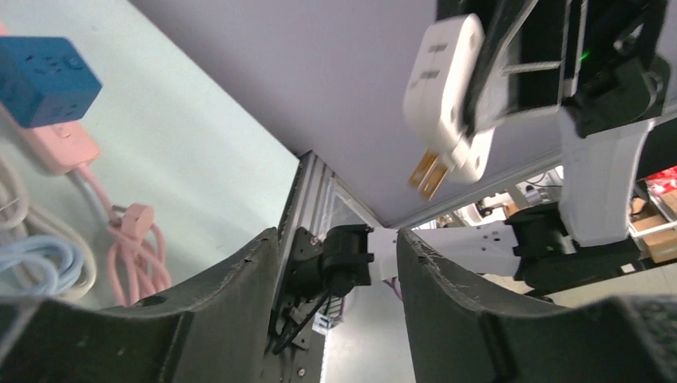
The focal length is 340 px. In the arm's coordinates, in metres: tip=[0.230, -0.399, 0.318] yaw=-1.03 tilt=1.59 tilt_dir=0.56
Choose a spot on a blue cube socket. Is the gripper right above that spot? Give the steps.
Blue cube socket: pixel (50, 85)
Where the gripper would land: (79, 369)
Error right in the picture: about -0.143 m
Error up in the picture: about 0.192 m
Picture right, in the arm's axes = (cos(yaw), sin(yaw)) = (cos(-1.03), sin(-1.03)) = (0.515, -0.857)
Picture up, in the arm's axes = (-sin(yaw), cos(yaw)) = (0.857, 0.515)
Move = error right * picture right + error up * picture up = -0.143 * (0.515, -0.857) + 0.192 * (0.857, 0.515) = (0.091, 0.221) m
New position = tip + move = (0.230, -0.399) + (0.091, 0.221) = (0.321, -0.178) m
Length of the move = sqrt(0.091^2 + 0.221^2) = 0.239 m
Lined up (within 0.02 m)? 0.239 >= 0.02, so no
